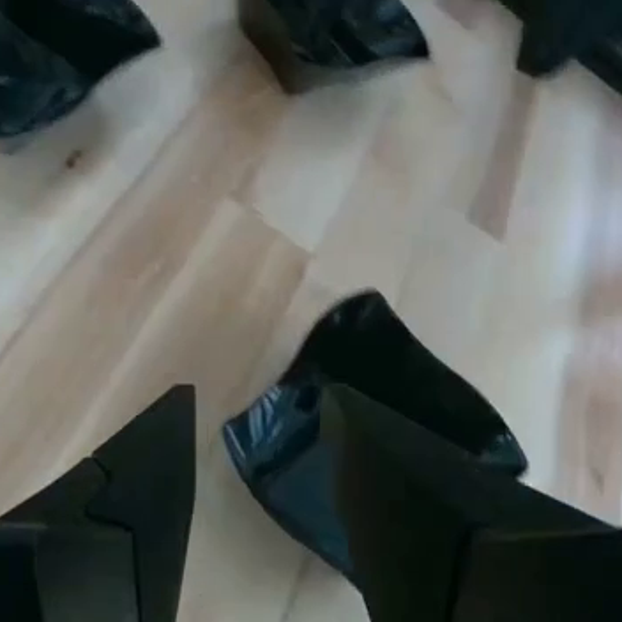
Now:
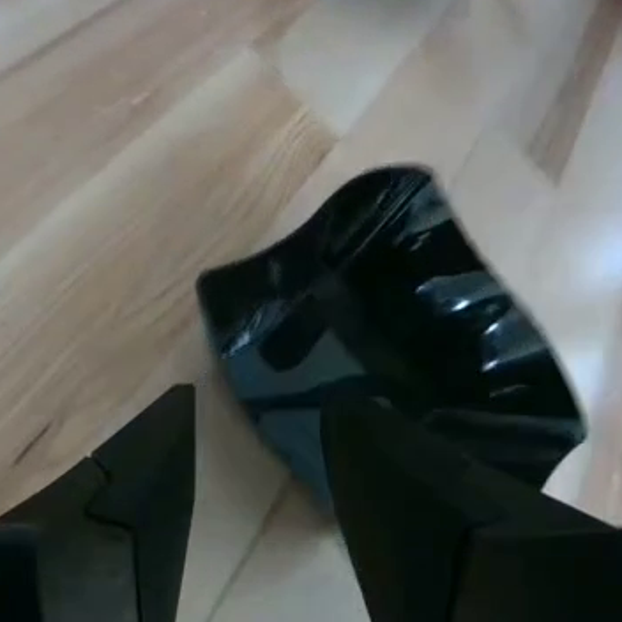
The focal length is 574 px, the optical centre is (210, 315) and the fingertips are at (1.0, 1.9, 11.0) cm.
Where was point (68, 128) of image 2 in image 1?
[111, 305]
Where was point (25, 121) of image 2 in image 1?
[85, 306]
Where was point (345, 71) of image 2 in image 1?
[308, 196]
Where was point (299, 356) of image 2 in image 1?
[305, 444]
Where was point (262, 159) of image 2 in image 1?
[255, 292]
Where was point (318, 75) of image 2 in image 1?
[287, 206]
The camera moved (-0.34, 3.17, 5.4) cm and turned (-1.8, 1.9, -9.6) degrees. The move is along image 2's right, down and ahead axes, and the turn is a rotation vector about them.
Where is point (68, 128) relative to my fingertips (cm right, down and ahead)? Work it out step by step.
Match in image 1: (111, 305)
Lens distortion: small
Corrected for the turn = (111, 305) rotated by (1.8, -1.9, 9.6) degrees = (96, 269)
Disparity in y = 269 - 128 = 141 px
Pixels from centre = 269 - 315 = -46 px
Depth = (focal length × move down - pixels from centre × move ahead) / disparity = (574 × 3.17 - (-46) × 5.4) / 141 = (1819.58 - (-248.4)) / 141 = 2067.98 / 141 = 14.7 cm
Right of the camera = (x - centre x) × depth / focal length = (68 - 210) × 14.7 / 574 = -3.6 cm
Down from the camera = (y - centre y) × depth / focal length = (128 - 315) × 14.7 / 574 = -4.8 cm
Offset = (right, down, depth) - fingertips = (-3.6, -4.8, 14.7) - (1.0, 1.9, 11.0) = (-4.6, -6.7, 3.7) cm
Between the fingers? no
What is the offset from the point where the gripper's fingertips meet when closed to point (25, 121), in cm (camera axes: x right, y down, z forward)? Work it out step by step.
Match in image 1: (85, 306)
Lens distortion: small
Corrected for the turn = (85, 306) rotated by (1.8, -1.9, 9.6) degrees = (70, 265)
Disparity in y = 265 - 121 = 144 px
Pixels from centre = 265 - 315 = -50 px
Depth = (focal length × move down - pixels from centre × move ahead) / disparity = (574 × 3.17 - (-50) × 5.4) / 144 = (1819.58 - (-270)) / 144 = 2089.58 / 144 = 14.5 cm
Right of the camera = (x - centre x) × depth / focal length = (25 - 210) × 14.5 / 574 = -4.7 cm
Down from the camera = (y - centre y) × depth / focal length = (121 - 315) × 14.5 / 574 = -4.9 cm
Offset = (right, down, depth) - fingertips = (-4.7, -4.9, 14.5) - (1.0, 1.9, 11.0) = (-5.7, -6.8, 3.5) cm
Between the fingers? no
